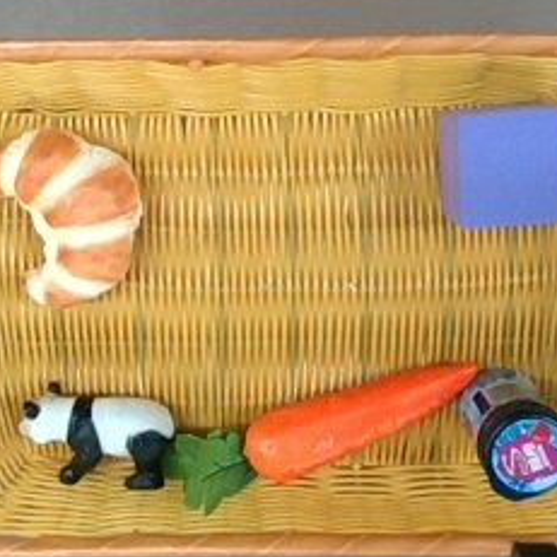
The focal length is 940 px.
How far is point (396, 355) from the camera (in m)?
0.561
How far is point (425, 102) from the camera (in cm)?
53.5
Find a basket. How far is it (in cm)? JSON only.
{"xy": [302, 268], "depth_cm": 55.5}
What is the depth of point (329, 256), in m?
0.554
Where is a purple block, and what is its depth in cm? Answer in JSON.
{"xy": [507, 160], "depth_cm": 48.6}
